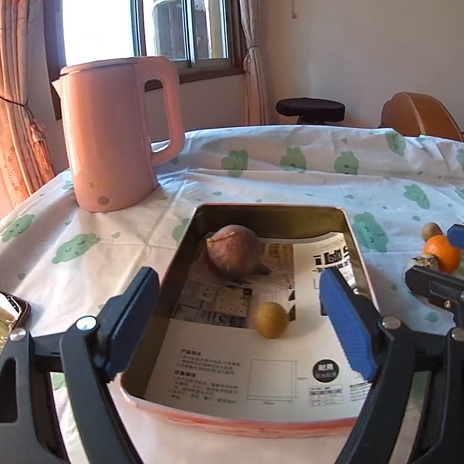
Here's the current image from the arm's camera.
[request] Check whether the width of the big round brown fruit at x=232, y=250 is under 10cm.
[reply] Yes
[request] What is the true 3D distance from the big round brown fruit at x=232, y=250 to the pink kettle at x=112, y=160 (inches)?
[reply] About 9in
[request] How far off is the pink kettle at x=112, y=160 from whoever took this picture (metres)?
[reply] About 0.33m
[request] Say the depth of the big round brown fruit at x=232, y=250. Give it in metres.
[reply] About 0.21m
